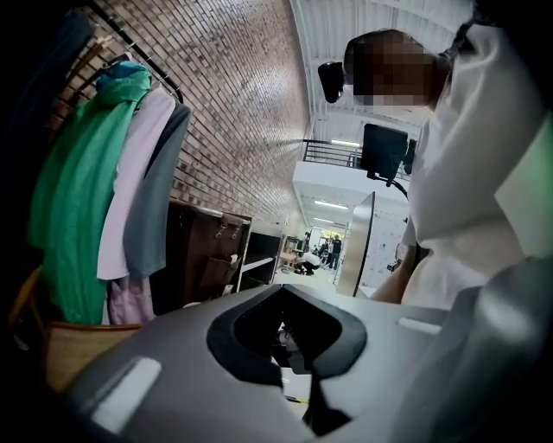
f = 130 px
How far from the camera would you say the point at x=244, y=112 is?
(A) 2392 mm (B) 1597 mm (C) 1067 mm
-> C
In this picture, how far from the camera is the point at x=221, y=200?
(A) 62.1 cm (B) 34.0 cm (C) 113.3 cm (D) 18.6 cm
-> C
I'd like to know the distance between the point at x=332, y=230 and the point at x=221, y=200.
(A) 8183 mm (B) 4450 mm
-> B
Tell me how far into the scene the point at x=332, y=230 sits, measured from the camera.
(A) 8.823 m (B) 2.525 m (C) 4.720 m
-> C
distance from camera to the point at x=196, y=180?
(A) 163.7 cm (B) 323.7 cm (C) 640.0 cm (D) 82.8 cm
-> D
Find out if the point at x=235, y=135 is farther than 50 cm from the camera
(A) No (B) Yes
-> B
